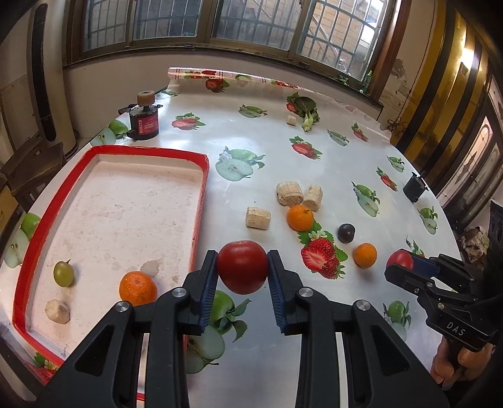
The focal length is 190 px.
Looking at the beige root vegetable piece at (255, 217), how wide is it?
approximately 1.1 inches
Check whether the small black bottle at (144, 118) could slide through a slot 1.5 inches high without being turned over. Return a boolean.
false
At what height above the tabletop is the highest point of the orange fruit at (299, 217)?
approximately 1.1 inches
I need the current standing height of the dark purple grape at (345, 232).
approximately 0.9 inches
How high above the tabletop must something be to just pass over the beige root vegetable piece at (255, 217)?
approximately 0.9 inches
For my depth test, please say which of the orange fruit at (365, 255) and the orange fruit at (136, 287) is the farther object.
the orange fruit at (365, 255)
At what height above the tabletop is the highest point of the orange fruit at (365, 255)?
approximately 1.1 inches
